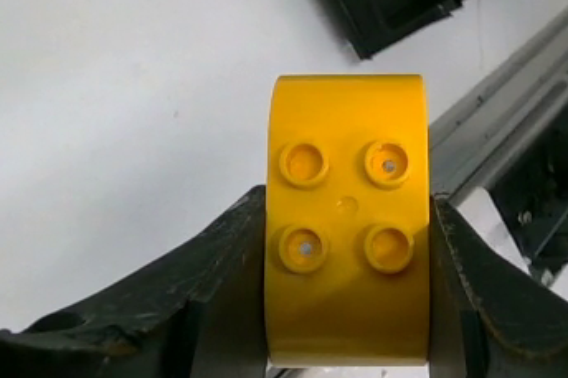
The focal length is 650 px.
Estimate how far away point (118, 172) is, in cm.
36.0
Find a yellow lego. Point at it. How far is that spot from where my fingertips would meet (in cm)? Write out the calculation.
Where the fingertips would meet: pixel (350, 207), depth ≈ 14.9 cm
Yellow lego: pixel (345, 278), depth ≈ 12.4 cm
Forward = object depth - fingertip depth = 12.4 - 14.9 = -2.5 cm
Right of the fingertips ≈ 0.0 cm
Down from the fingertips ≈ 1.1 cm
Straight-line distance = sqrt(forward^2 + right^2 + down^2) = sqrt((-2.5)^2 + 0.0^2 + 1.1^2) = 2.7 cm
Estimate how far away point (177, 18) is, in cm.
39.8
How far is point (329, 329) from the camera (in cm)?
12.3
